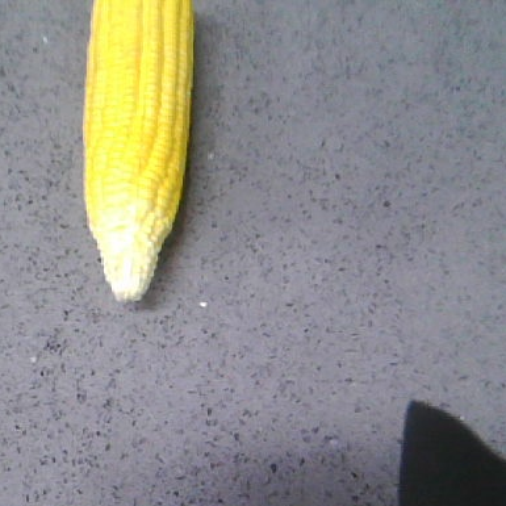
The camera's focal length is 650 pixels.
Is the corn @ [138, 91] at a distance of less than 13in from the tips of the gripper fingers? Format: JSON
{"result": true}
